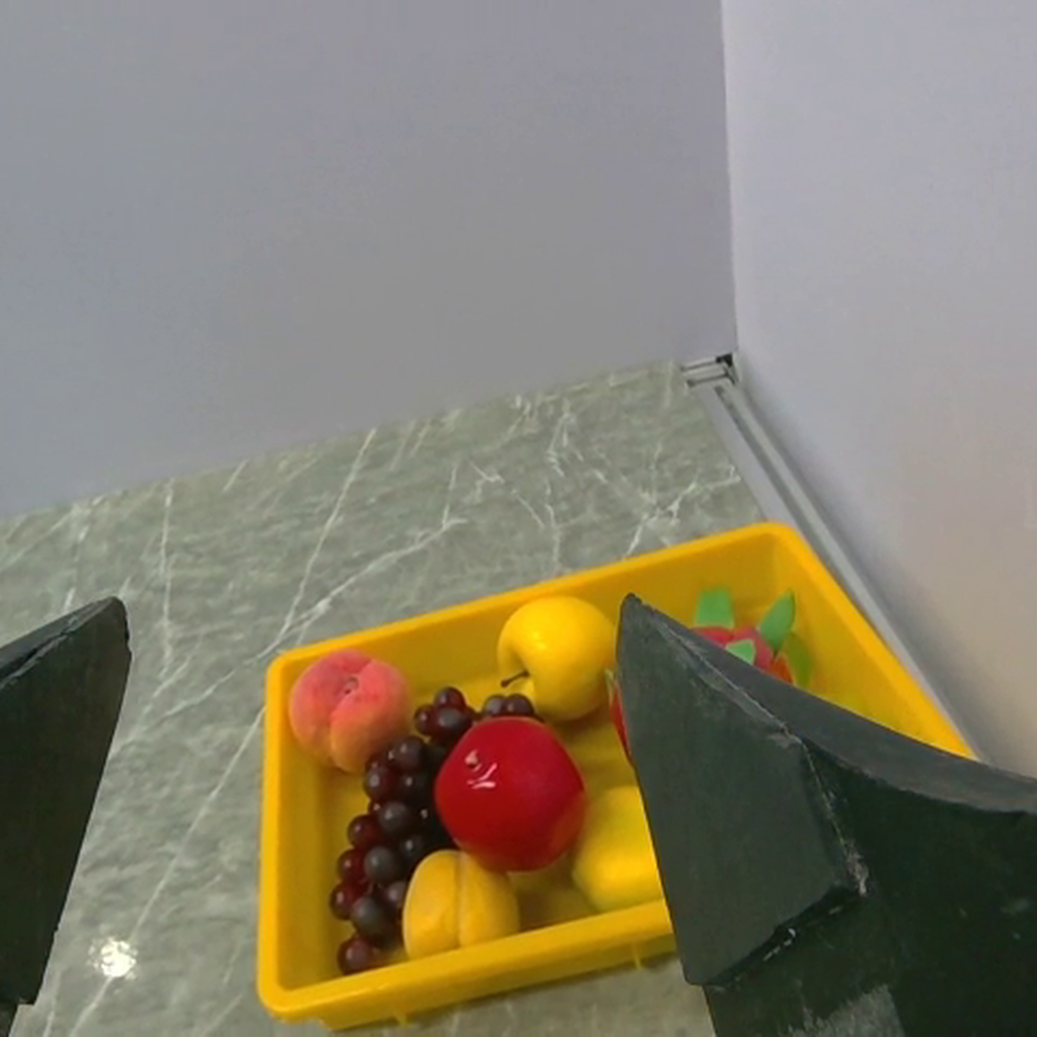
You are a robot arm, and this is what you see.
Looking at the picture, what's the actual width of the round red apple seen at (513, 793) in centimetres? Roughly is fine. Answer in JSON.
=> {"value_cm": 7}
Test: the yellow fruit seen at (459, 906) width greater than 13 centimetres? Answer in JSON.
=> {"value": false}
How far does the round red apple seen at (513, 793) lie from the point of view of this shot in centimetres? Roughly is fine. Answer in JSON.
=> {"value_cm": 42}
